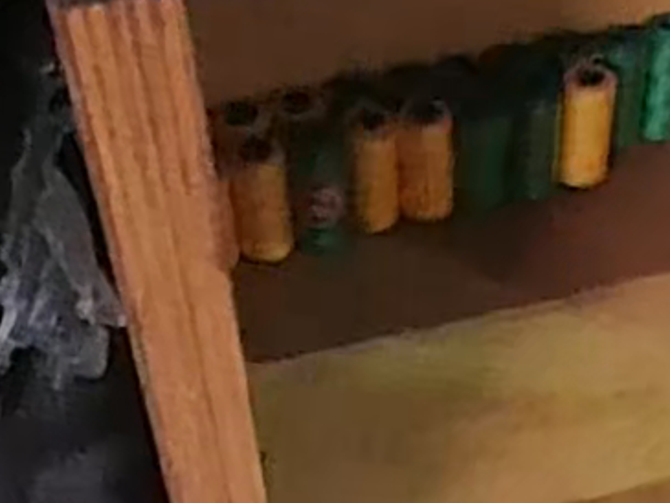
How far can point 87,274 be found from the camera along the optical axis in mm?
269

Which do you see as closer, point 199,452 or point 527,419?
point 199,452

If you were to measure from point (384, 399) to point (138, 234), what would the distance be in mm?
267

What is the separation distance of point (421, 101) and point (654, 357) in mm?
149

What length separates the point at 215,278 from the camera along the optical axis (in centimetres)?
26.7

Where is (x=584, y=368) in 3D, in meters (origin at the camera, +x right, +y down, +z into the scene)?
(0.100, 0.046, 0.520)

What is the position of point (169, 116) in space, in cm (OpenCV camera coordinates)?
(-3.0, -2.5, 24.3)

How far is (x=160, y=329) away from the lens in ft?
0.90

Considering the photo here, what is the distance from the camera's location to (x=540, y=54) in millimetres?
582

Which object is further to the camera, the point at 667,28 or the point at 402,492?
the point at 667,28

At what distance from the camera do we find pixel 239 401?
0.958ft

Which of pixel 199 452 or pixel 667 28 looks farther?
pixel 667 28

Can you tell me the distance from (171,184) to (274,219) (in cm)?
32.2

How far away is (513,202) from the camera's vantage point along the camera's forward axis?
1.994ft

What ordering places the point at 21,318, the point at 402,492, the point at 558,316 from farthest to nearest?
1. the point at 558,316
2. the point at 402,492
3. the point at 21,318

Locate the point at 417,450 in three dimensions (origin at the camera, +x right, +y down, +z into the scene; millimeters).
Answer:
(31, 75, 495)

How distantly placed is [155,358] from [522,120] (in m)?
0.35

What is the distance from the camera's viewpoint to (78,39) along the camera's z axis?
228 millimetres

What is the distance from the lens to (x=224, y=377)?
0.29m

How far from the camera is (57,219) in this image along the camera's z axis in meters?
0.26

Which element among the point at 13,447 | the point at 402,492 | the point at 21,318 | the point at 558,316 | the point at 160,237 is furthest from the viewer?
the point at 558,316

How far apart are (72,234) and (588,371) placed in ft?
0.99

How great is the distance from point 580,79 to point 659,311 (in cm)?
11.0
